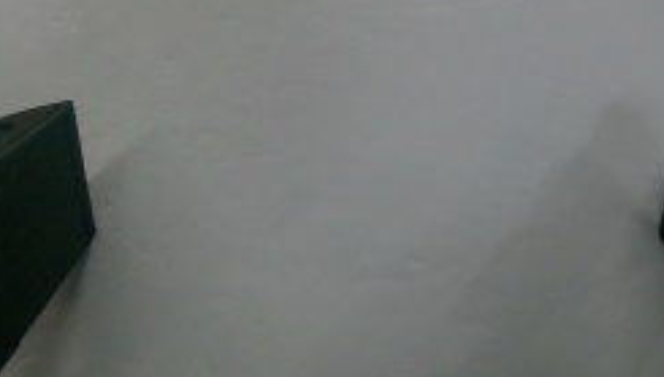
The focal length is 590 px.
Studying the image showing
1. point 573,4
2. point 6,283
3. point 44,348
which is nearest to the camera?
point 6,283

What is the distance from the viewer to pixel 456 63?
109 mm

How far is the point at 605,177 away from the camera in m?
0.101

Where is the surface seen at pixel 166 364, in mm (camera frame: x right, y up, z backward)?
(-25, -26, -91)

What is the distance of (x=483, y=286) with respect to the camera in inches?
3.74

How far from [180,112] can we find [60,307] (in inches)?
1.46

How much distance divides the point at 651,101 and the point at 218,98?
80 millimetres

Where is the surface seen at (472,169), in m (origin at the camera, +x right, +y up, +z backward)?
(0.024, 0.003, -0.102)

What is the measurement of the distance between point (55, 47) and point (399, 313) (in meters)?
0.079

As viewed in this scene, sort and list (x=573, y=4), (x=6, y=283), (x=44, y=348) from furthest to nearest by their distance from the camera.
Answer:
(x=573, y=4), (x=44, y=348), (x=6, y=283)

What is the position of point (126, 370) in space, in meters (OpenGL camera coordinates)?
(-0.031, -0.027, -0.091)

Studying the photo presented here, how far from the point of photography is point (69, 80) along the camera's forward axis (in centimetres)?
10.7

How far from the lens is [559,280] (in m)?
0.095

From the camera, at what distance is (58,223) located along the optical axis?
7.9cm

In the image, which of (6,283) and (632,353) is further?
(632,353)

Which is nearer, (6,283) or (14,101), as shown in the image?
(6,283)

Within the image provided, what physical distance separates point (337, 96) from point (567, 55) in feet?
0.147

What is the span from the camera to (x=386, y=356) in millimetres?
91

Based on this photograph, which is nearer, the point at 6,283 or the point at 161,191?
the point at 6,283

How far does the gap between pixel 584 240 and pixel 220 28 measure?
0.075 m

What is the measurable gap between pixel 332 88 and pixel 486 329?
1.92 inches

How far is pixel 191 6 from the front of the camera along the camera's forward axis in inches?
4.42

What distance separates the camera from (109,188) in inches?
3.94
